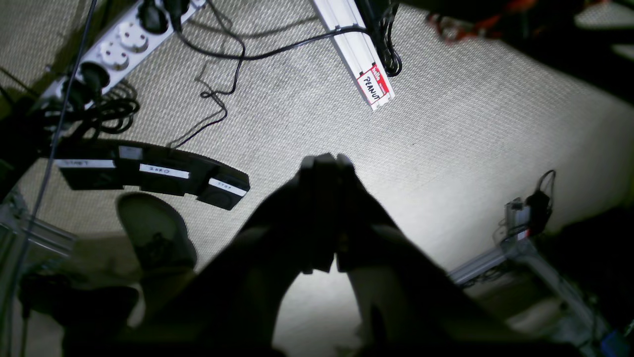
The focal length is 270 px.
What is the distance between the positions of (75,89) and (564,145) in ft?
4.761

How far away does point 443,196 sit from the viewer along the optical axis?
3.348ft

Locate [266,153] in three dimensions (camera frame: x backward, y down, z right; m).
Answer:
(-0.749, -0.078, -0.155)

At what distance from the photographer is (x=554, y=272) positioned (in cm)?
131.0

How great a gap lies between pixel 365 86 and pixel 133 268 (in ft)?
3.043

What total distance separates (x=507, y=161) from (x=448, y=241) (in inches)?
17.61

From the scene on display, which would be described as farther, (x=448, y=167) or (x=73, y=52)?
(x=448, y=167)

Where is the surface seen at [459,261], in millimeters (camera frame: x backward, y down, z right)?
(-1386, 412, 708)

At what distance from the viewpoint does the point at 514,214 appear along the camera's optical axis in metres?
1.161

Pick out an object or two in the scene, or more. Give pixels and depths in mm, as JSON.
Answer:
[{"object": "power strip", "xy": [120, 46], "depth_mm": 461}, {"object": "label", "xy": [373, 86], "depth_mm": 643}, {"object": "labelled pedal bar", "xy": [153, 173], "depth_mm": 651}]

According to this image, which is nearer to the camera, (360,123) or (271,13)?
(271,13)

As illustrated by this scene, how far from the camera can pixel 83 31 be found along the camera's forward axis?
1.588ft

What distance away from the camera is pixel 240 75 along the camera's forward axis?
603mm

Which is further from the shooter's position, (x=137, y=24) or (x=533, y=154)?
(x=533, y=154)

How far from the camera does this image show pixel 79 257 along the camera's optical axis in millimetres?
804

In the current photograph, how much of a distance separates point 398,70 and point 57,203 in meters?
0.915

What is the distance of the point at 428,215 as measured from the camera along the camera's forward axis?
1.077 meters

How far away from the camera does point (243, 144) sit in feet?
2.348
